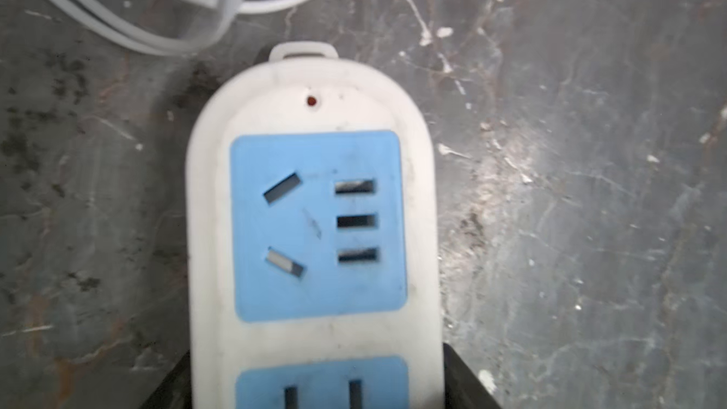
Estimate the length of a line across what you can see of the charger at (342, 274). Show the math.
Real size ≈ 4.9 cm
Opposite edges: (189, 280), (437, 271)
Apparent size = √((437 - 189)² + (280 - 271)²) = 248 px
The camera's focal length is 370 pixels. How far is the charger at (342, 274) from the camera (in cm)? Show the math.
Distance = focal length · real size / apparent size = 370 · 4.9 / 248 = 7.3 cm
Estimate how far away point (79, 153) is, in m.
0.094
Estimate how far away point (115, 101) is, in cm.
9.5
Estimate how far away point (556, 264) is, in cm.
11.1
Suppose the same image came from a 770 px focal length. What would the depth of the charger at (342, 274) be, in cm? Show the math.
Distance = focal length · real size / apparent size = 770 · 4.9 / 248 = 15.2 cm
